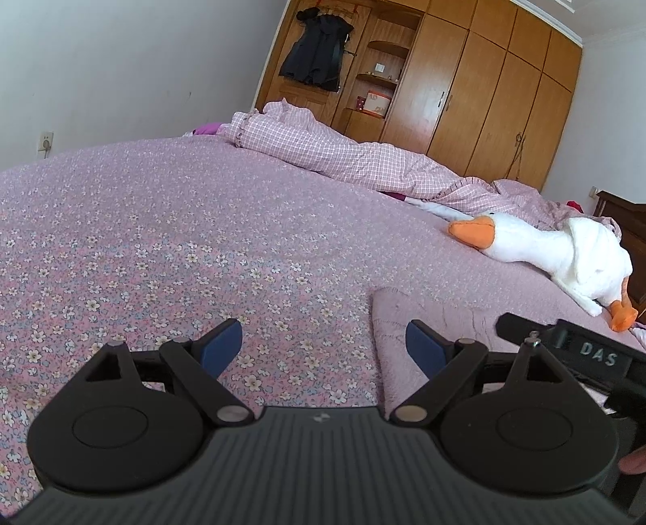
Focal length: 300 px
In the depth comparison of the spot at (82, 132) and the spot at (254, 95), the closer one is the spot at (82, 132).
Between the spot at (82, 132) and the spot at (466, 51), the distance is 9.7 ft.
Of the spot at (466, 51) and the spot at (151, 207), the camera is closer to the spot at (151, 207).
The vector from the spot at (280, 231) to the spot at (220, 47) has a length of 8.3 ft.
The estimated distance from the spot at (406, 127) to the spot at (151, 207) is 8.2 ft.
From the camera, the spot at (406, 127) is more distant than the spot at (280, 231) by 6.6 ft.
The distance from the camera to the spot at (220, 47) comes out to 6.8 ft.
